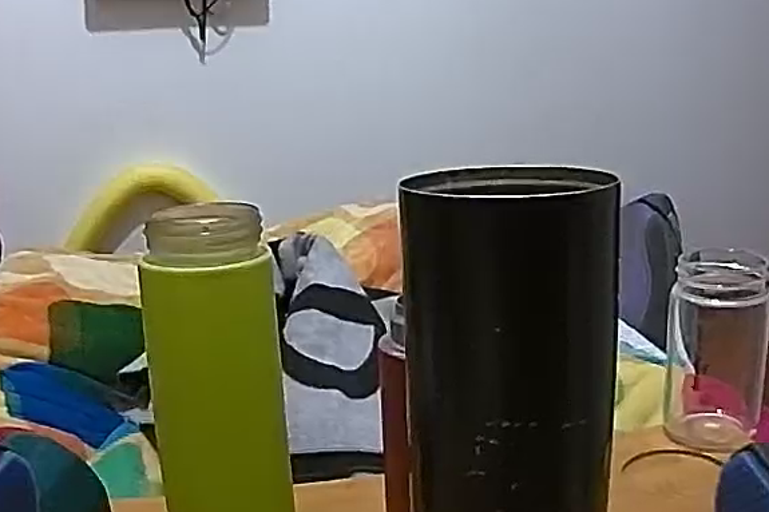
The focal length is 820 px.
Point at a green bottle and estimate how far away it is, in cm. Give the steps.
Pixel: (203, 272)
Edges: (153, 401), (282, 389)
Size in pixels = √((282 − 153)² + (401 − 389)²) = 130 px
Actual size ≈ 5.9 cm
Depth = focal length × actual size ÷ size in pixels = 820 × 5.9 ÷ 130 = 37.2 cm
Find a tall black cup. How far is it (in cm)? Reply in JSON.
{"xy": [508, 253], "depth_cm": 20.6}
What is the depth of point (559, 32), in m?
1.999
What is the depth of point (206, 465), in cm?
35.8
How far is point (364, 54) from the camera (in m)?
1.896
